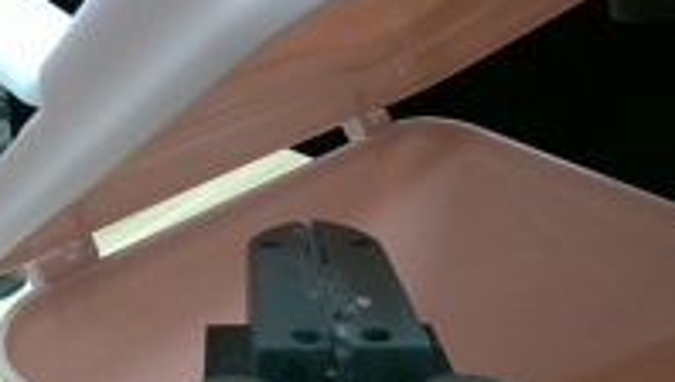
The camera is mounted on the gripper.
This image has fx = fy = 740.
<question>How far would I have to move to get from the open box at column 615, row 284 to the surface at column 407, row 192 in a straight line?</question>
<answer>91 mm.</answer>
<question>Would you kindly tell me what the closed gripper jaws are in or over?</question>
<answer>The pinkish plastic container</answer>
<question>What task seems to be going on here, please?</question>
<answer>The robot seems to be opening or closing a hinged plastic container.</answer>
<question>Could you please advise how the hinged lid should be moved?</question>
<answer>Gently, without straining the hinges</answer>
